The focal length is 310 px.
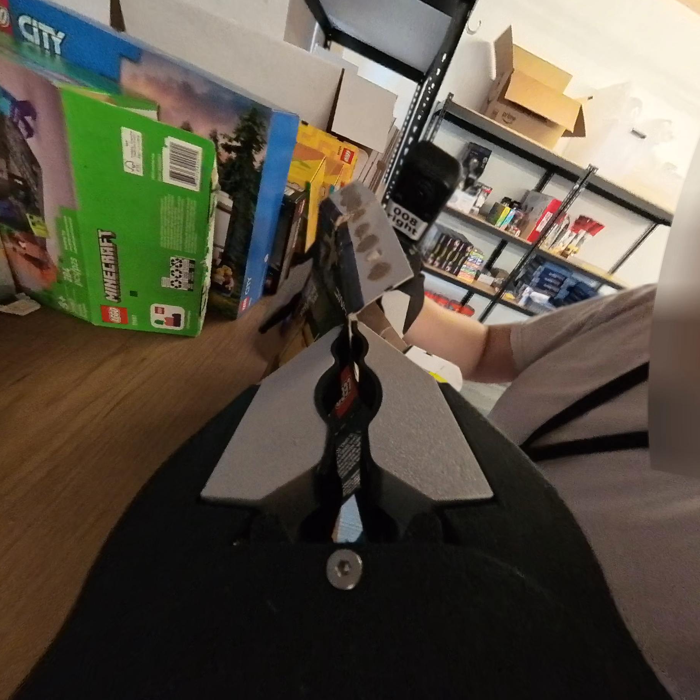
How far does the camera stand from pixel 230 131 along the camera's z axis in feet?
0.907

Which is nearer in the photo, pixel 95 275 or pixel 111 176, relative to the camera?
pixel 111 176

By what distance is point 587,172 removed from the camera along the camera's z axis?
229.7 cm

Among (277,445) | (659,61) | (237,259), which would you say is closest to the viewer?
(277,445)

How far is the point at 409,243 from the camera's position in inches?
11.56

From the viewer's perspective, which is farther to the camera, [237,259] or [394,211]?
[237,259]

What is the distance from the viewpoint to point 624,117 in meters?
2.229

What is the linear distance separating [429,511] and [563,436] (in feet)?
1.031

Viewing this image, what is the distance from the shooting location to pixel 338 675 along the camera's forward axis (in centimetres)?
3.9

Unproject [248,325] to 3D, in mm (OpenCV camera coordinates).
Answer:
(-126, -32, 389)

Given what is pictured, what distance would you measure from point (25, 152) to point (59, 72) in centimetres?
6.2

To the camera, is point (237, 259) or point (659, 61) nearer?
point (237, 259)

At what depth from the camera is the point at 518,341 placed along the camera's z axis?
1.329 ft

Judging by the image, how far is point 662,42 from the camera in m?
2.325

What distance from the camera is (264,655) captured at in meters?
0.041

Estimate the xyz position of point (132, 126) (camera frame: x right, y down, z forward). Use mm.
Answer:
(-150, -155, 217)

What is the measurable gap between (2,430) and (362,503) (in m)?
0.243

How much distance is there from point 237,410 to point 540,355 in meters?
0.405

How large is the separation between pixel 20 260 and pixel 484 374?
525 millimetres

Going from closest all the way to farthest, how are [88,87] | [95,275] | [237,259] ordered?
[88,87]
[95,275]
[237,259]

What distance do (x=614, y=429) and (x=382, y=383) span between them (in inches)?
11.39

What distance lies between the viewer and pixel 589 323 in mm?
357

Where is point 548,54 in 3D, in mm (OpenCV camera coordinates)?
(1570, -2332, 2434)
